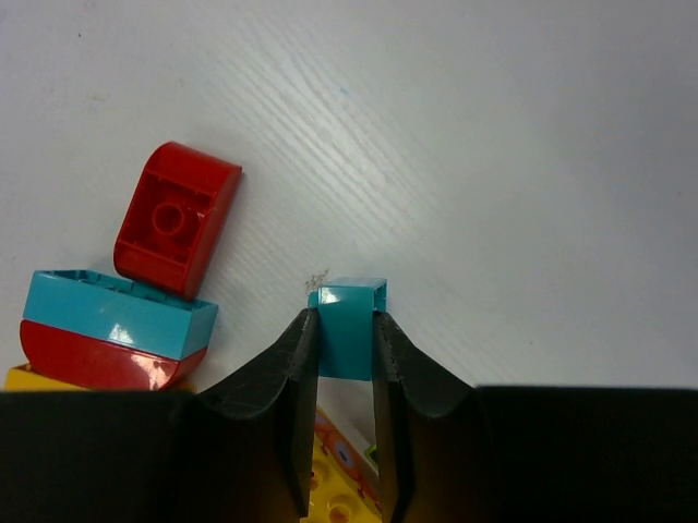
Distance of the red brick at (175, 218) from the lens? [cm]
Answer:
17.4
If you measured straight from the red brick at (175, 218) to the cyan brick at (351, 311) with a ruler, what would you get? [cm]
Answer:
8.7
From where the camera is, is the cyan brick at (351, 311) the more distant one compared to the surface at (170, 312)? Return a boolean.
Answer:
False
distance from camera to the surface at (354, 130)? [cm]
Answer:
18.9
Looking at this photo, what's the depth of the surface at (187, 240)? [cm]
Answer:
17.2
